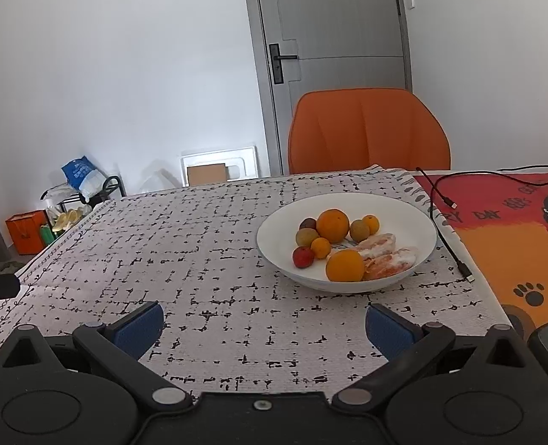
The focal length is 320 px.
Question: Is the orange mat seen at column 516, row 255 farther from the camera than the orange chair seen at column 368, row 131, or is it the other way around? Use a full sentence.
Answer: Of the orange mat seen at column 516, row 255 and the orange chair seen at column 368, row 131, the one farther from the camera is the orange chair.

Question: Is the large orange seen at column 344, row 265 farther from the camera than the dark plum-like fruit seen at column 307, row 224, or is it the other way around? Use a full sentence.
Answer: Of the large orange seen at column 344, row 265 and the dark plum-like fruit seen at column 307, row 224, the one farther from the camera is the dark plum-like fruit.

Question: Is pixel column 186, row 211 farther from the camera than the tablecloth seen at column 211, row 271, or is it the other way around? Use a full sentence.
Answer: Of pixel column 186, row 211 and the tablecloth seen at column 211, row 271, the one farther from the camera is pixel column 186, row 211.

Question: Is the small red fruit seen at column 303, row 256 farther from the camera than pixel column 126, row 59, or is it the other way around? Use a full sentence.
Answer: Of the small red fruit seen at column 303, row 256 and pixel column 126, row 59, the one farther from the camera is pixel column 126, row 59.

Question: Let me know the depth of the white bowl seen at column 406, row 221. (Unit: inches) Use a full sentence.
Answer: From the lens, the white bowl seen at column 406, row 221 is about 14.7in away.

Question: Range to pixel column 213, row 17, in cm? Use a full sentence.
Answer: The distance between the lens and pixel column 213, row 17 is 149.7cm.

